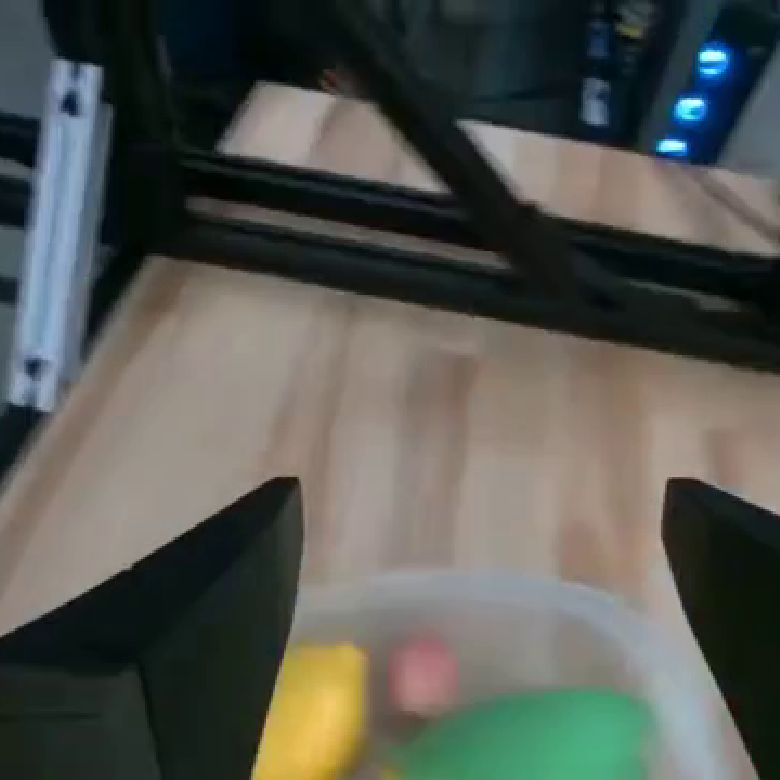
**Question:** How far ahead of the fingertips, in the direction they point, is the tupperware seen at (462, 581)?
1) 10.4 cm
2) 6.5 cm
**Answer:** 1

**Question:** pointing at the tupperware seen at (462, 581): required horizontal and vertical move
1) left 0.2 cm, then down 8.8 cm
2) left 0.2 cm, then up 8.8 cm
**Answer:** 1

